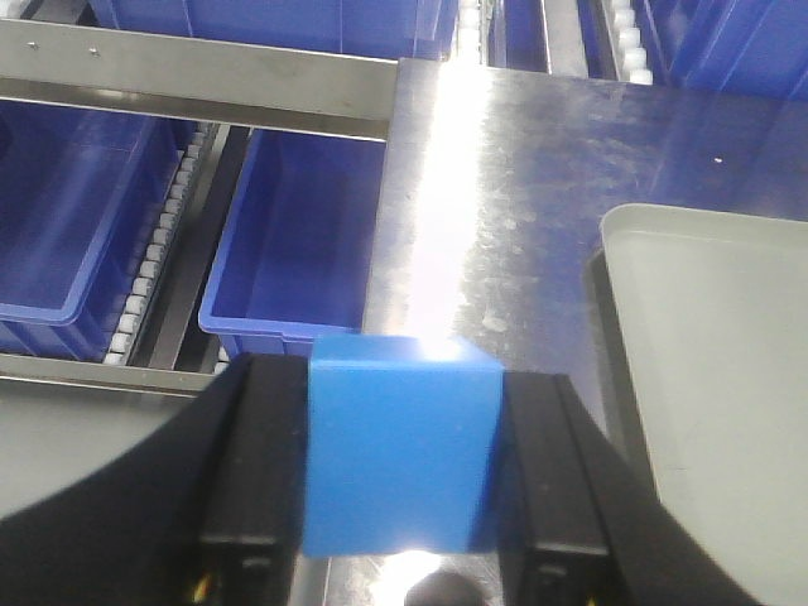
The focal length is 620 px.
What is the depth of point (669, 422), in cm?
31.0
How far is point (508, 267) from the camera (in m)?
0.383
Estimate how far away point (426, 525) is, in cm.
11.1
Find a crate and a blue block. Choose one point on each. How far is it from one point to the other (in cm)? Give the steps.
Crate: pixel (287, 280), depth ≈ 103.2 cm
Blue block: pixel (402, 407), depth ≈ 10.2 cm
Gap in the image plane ≈ 18.1 cm
Depth gap = 103.2 - 10.2 = 93.0 cm
Straight-line distance = √(gap in the image plane² + depth gap²) = √(18.1² + 93.0²) = 94.7 cm
